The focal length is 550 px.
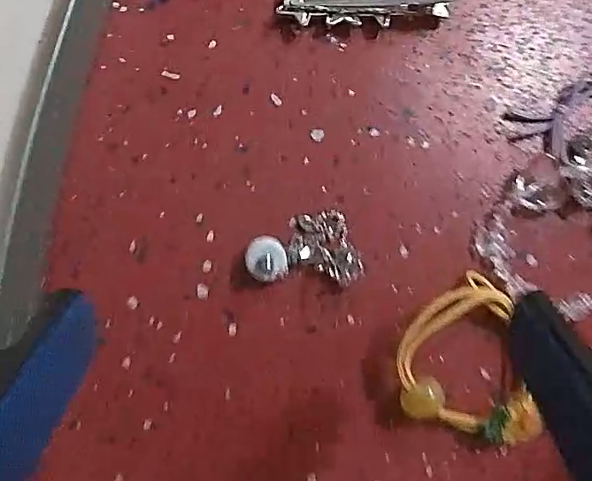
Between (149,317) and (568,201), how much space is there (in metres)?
0.149

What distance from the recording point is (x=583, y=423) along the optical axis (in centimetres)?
7.9

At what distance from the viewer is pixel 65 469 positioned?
15.3 cm

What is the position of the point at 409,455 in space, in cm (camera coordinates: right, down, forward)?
(3.6, 7.1, 16.5)

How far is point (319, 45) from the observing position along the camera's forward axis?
0.177 metres

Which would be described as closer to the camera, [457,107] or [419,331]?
[419,331]

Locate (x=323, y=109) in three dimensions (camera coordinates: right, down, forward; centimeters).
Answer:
(0.9, -4.3, 17.4)

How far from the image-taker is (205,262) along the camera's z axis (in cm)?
16.6

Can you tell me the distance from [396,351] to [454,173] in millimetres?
62

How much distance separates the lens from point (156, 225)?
0.539 feet

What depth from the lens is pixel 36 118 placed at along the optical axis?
0.422ft

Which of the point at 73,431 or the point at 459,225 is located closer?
the point at 73,431

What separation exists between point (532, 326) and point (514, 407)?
7.8 centimetres

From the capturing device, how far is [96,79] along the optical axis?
6.57 inches

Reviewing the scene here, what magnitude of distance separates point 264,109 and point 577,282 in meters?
0.127

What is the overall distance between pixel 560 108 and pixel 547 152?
0.76 inches

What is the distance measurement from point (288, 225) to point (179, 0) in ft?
0.285

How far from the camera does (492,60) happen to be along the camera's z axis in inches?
7.24

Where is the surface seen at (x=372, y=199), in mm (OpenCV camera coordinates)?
(24, -13, 173)

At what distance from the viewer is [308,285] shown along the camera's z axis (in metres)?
0.168

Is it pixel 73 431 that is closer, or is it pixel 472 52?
pixel 73 431
